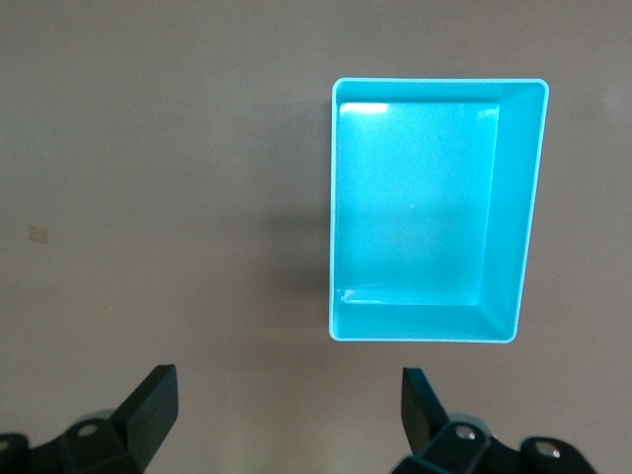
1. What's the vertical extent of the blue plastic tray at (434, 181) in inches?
4.0 in
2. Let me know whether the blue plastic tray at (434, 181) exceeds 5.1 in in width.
Yes
